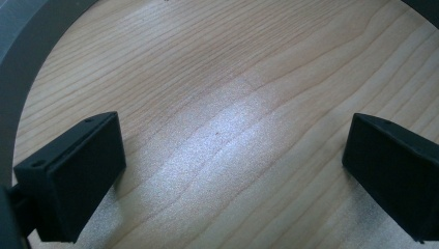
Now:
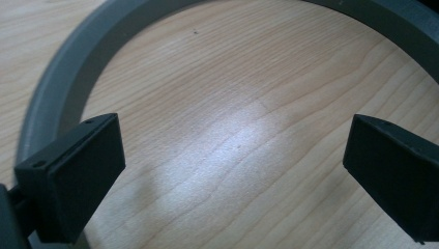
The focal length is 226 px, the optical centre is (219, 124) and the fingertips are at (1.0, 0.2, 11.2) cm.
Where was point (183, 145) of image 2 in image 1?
[150, 133]
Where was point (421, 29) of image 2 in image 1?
out of view
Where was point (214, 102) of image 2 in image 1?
[188, 80]
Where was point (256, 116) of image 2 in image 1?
[238, 95]
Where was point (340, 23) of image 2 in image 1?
out of view
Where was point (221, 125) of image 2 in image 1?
[195, 107]
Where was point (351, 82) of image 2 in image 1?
[354, 50]
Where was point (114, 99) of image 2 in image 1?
[65, 81]
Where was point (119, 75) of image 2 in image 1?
[72, 52]
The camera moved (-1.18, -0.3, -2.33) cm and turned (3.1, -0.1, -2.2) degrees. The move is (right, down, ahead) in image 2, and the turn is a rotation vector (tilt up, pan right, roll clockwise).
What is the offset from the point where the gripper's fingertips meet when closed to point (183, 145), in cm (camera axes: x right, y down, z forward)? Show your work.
In image 1: (150, 133)
Lens distortion: small
With the camera's turn undone = (150, 133) rotated by (-3.1, 0.1, 2.2) degrees = (150, 143)
Disparity in x = 150 - 183 = -33 px
Pixels from centre = 150 - 219 = -69 px
Depth = (focal length * move right - pixels from centre * move ahead) / disparity = (226 * (-1.18) - (-69) * (-2.33)) / (-33) = (-266.68 - 160.77) / (-33) = -427.45 / (-33) = 13.0 cm
Right of the camera = (x - centre x) * depth / focal length = (183 - 219) * 13.0 / 226 = -2.1 cm
Down from the camera = (y - centre y) * depth / focal length = (145 - 124) * 13.0 / 226 = 1.2 cm
From the fingertips = (right, down, depth) - fingertips = (-2.1, 1.2, 13.0) - (1.0, 0.2, 11.2) = (-3.1, 1.0, 1.8) cm
Between the fingers? maybe
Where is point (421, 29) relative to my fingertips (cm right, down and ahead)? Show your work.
In image 1: out of view, so can't triangulate
Estimated depth ~ 15.0 cm
Right of the camera ~ 13.6 cm
Down from the camera ~ -6.4 cm
From the fingertips = (right, down, depth) - fingertips = (13.6, -6.4, 15.0) - (1.0, 0.2, 11.2) = (12.6, -6.6, 3.8) cm
Between the fingers? no
